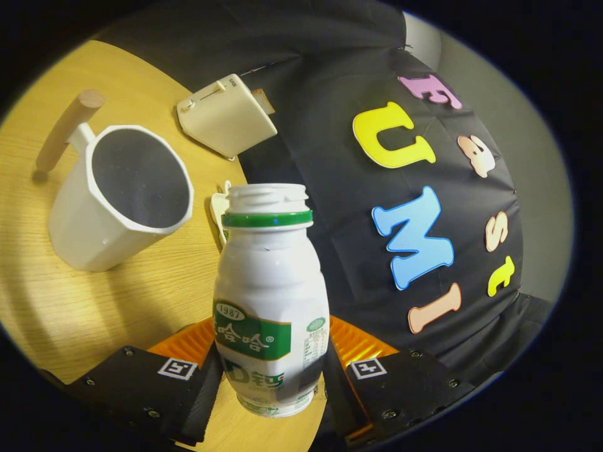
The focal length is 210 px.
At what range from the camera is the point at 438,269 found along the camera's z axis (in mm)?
664

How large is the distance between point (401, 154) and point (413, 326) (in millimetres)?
783

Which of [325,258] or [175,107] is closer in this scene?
[175,107]

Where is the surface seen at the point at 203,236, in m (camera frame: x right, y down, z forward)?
(-0.153, 0.019, 0.297)

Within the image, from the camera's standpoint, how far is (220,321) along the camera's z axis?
0.079 metres

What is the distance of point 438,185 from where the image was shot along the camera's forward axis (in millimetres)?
673

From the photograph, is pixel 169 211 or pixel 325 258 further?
pixel 325 258

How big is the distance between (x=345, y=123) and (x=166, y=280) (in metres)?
0.802

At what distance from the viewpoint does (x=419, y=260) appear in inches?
26.35

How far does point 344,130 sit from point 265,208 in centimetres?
76.5

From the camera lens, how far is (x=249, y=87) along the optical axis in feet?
2.361

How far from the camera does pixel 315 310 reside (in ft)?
0.268

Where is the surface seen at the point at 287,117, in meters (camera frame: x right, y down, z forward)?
(-0.039, -0.491, 0.709)

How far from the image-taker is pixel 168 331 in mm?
144

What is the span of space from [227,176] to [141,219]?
0.462m

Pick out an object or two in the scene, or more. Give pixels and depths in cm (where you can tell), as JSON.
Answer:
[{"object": "table", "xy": [56, 295]}, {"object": "black cloth wall", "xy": [333, 188], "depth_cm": 69.4}, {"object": "round wooden handle", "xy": [68, 129]}, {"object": "bottle", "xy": [271, 295], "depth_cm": 7.3}, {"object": "cup", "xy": [120, 194]}]

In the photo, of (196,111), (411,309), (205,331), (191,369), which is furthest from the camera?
(411,309)

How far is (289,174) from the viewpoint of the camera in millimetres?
703
